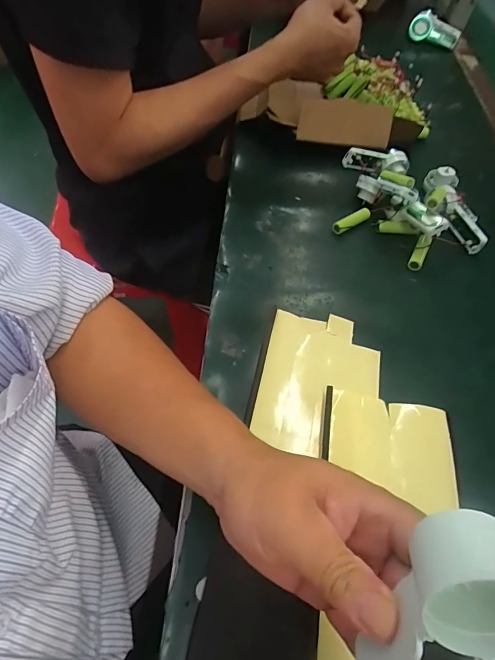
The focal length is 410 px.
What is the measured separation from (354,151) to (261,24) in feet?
1.602

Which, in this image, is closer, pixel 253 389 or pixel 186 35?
pixel 253 389

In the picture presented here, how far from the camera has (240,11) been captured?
2.736 feet

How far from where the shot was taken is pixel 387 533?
19.5cm

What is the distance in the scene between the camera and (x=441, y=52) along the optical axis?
83.8 cm

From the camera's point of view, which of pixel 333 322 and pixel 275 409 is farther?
pixel 333 322

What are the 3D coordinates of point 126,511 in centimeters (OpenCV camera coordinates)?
(-12.4, 18.7, 42.6)

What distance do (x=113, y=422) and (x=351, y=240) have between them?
338 mm

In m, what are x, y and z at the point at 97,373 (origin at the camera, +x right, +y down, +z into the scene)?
(-0.105, 0.030, 0.288)

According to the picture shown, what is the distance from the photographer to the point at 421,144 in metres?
0.662

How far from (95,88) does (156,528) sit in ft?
1.493

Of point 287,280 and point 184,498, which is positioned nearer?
point 184,498

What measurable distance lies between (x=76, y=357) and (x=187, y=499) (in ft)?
0.428

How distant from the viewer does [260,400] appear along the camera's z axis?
0.354 meters

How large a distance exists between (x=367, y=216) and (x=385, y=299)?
0.385ft

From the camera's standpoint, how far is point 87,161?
481 millimetres

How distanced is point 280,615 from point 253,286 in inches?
11.41

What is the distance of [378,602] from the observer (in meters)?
0.168

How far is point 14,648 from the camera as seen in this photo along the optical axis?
23.4 cm

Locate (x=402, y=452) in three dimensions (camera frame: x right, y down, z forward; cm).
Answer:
(12.9, 10.1, 34.3)

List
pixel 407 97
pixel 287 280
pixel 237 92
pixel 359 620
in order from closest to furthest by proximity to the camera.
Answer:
pixel 359 620
pixel 287 280
pixel 237 92
pixel 407 97

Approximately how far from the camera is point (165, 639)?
0.266 m

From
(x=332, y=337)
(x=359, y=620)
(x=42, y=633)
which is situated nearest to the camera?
(x=359, y=620)
